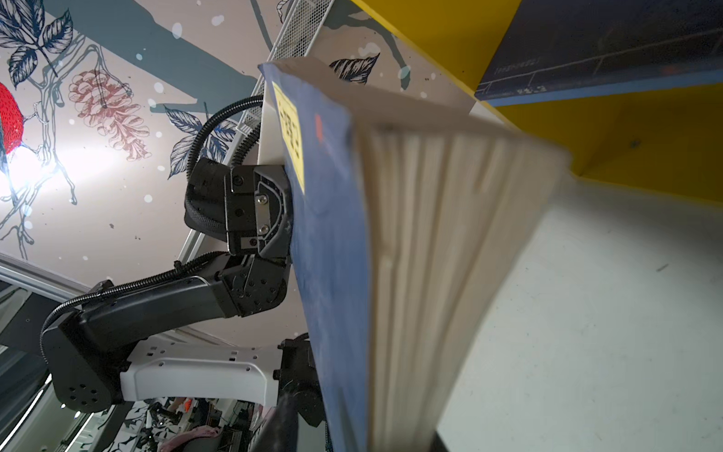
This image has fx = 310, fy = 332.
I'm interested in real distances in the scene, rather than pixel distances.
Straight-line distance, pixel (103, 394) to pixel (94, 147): 0.47 m.
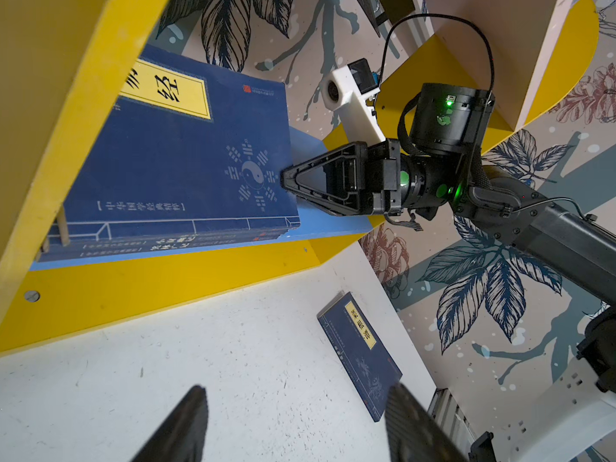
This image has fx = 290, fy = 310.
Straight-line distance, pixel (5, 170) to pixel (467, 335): 0.89 m.
